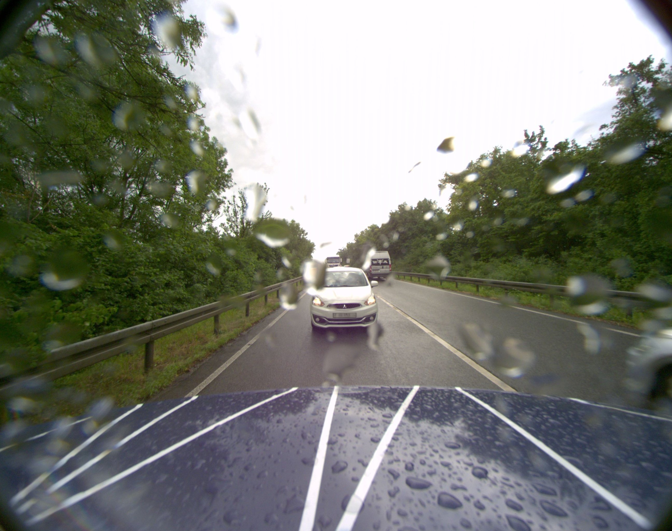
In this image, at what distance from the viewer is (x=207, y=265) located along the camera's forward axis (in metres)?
10.9

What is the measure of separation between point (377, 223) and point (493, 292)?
43291mm

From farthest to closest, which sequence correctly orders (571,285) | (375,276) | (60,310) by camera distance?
(375,276) → (571,285) → (60,310)

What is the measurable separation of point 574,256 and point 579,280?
1.86 meters

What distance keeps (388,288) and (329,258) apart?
86.7ft

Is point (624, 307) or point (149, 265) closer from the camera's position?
point (624, 307)

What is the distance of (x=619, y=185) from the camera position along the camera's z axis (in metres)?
10.8

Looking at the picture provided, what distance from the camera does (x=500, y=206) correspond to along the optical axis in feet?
56.6

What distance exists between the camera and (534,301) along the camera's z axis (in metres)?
9.59

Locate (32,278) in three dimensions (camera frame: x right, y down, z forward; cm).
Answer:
(-701, 23, 542)

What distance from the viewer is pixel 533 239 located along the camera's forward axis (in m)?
13.3

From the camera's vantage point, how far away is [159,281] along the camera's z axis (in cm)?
663

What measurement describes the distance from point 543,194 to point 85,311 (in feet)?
62.9

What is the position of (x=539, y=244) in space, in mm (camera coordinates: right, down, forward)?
(11026, -1293, 12901)

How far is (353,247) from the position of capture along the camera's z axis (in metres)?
76.3

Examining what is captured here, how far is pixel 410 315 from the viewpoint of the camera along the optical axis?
756cm

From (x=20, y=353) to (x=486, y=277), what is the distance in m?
17.6

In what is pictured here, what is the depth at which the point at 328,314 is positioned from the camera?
5668 millimetres

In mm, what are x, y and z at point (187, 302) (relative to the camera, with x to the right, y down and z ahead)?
(-5019, 1155, 7891)

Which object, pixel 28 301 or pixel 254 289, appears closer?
pixel 28 301

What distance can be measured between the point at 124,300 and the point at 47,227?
4.26m

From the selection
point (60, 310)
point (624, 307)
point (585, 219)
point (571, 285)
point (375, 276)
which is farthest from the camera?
point (375, 276)

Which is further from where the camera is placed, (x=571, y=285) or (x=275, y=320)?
(x=571, y=285)
